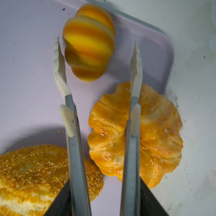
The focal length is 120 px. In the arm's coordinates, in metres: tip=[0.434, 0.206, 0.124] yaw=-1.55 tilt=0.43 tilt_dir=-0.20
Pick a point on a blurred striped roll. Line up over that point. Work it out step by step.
Blurred striped roll: pixel (88, 44)
Where the gripper would land: (96, 151)
Offset right in the picture: about -0.009 m
Offset up in the picture: about 0.123 m
Picture right, in the arm's axes = (cos(yaw), sin(yaw)) = (cos(-1.55), sin(-1.55)) = (0.021, -1.000)
Picture up, in the arm's axes = (-sin(yaw), cos(yaw)) = (1.000, 0.021)
Move = offset right * picture right + offset up * picture up = -0.009 * (0.021, -1.000) + 0.123 * (1.000, 0.021) = (0.123, 0.012) m
New position = tip + move = (0.434, 0.206) + (0.123, 0.012) = (0.557, 0.218) m
Distance to move = sqrt(0.123^2 + 0.012^2) = 0.124 m
Already lined up (within 0.02 m)? 0.124 >= 0.02, so no
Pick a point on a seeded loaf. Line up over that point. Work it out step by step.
Seeded loaf: pixel (31, 173)
Where the gripper would land: (96, 151)
Offset right in the picture: about -0.074 m
Offset up in the picture: about -0.015 m
Picture right, in the arm's axes = (cos(yaw), sin(yaw)) = (cos(-1.55), sin(-1.55)) = (0.021, -1.000)
Picture up, in the arm's axes = (-sin(yaw), cos(yaw)) = (1.000, 0.021)
Move = offset right * picture right + offset up * picture up = -0.074 * (0.021, -1.000) + (-0.015) * (1.000, 0.021) = (-0.017, 0.074) m
New position = tip + move = (0.434, 0.206) + (-0.017, 0.074) = (0.417, 0.280) m
Distance to move = sqrt((-0.017)^2 + 0.074^2) = 0.076 m
Already lined up (within 0.02 m)? 0.076 >= 0.02, so no
